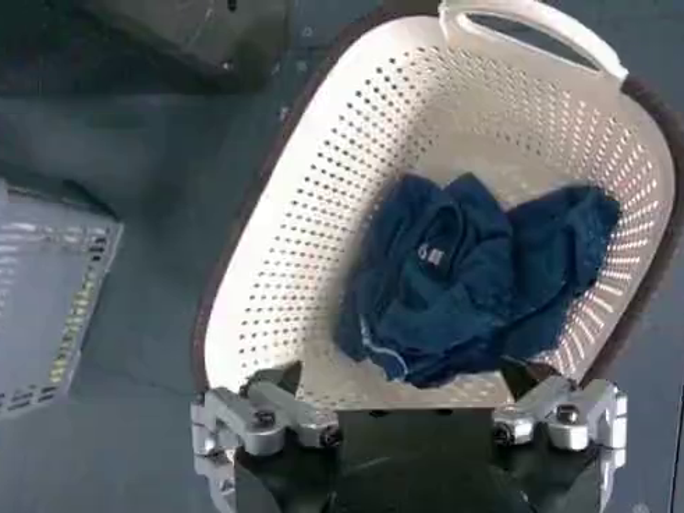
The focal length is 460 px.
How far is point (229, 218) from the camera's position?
499 millimetres

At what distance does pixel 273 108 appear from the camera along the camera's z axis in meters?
0.473

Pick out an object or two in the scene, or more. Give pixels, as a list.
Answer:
- basket (357, 127)

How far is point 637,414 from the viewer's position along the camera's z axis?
0.312 m

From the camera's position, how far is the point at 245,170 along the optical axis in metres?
0.489

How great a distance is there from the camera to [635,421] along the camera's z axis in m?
0.313

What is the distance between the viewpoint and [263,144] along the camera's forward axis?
0.478 metres

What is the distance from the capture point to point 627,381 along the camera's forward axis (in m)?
0.316

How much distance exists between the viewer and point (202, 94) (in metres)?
0.519
